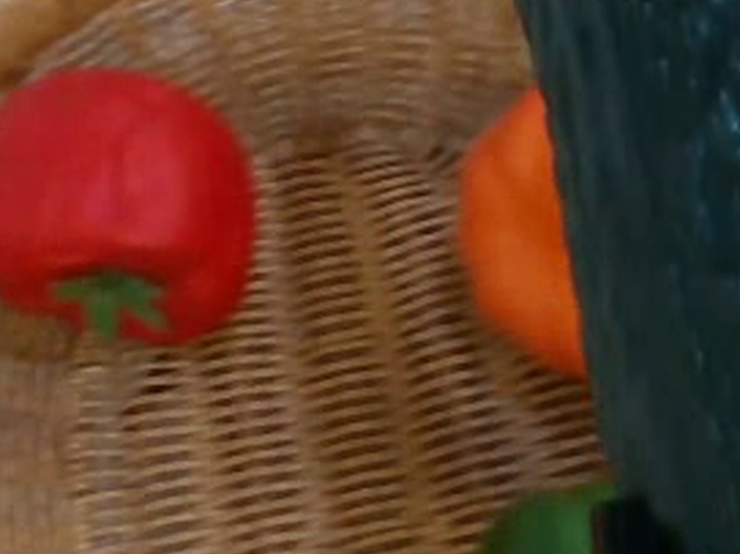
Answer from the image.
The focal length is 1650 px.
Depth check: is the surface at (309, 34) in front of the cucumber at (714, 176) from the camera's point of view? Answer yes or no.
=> No
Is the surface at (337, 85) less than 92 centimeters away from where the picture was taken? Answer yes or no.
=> Yes
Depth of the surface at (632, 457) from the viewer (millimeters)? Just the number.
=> 172
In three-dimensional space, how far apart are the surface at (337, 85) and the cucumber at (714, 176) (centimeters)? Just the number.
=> 34.6
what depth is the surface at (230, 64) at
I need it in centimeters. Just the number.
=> 50.2
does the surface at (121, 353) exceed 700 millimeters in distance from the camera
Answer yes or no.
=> No
